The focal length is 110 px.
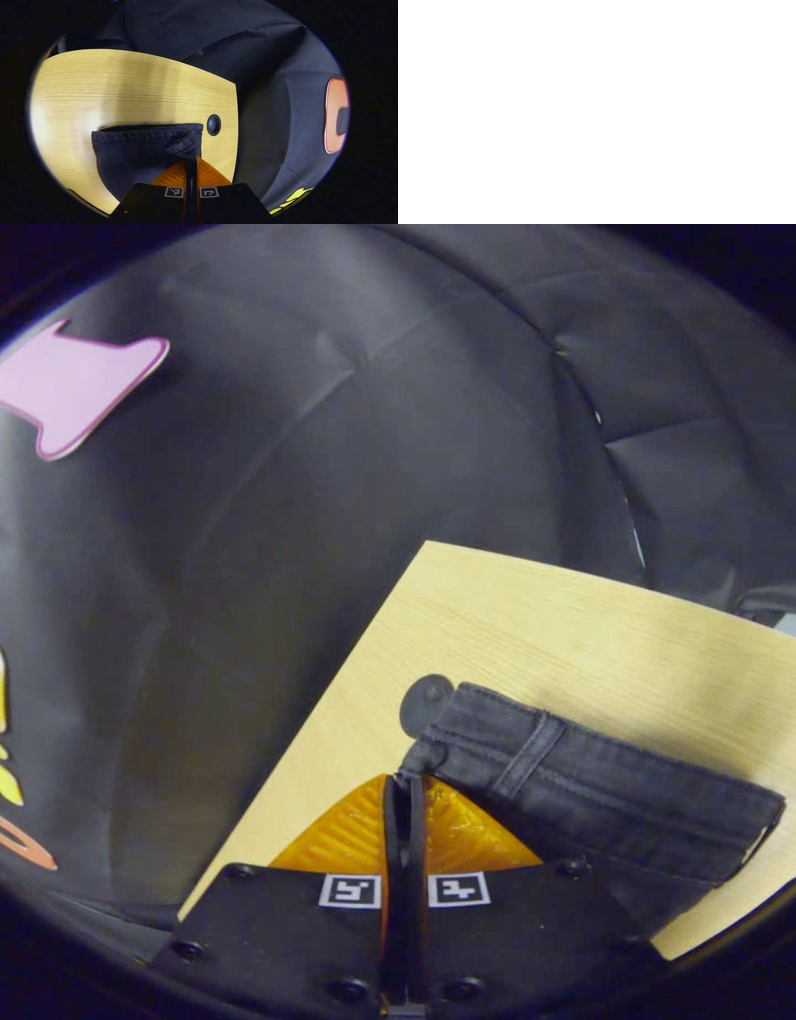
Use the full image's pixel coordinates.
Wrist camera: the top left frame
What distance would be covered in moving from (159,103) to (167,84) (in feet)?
0.141

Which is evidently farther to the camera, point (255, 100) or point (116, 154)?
point (255, 100)

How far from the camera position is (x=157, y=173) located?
0.128 meters

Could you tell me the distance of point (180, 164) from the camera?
0.388 ft

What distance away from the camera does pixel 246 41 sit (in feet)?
0.988

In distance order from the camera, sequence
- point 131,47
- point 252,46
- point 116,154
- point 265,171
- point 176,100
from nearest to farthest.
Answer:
point 116,154
point 176,100
point 265,171
point 252,46
point 131,47

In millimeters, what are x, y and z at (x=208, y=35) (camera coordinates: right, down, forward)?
(45, -368, 338)

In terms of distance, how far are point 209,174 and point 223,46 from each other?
1.618 ft

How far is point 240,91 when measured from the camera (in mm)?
365

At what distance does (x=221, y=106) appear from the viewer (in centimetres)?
29.6

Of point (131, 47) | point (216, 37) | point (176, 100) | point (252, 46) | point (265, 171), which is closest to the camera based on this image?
point (176, 100)

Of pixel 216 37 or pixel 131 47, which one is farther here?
pixel 131 47

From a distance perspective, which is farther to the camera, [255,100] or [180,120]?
[255,100]

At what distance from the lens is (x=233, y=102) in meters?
0.353

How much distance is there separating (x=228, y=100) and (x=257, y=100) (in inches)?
3.97

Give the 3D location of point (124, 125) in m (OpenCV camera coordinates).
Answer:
(-0.106, 0.021, 0.126)

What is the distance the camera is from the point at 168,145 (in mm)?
149

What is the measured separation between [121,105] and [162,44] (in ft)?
1.622

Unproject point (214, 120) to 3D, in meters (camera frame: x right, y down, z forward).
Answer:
(0.040, 0.025, 0.268)

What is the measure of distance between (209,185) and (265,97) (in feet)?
1.053

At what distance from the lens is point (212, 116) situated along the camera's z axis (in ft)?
0.849

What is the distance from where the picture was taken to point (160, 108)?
0.170m

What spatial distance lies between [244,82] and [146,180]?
0.413 meters
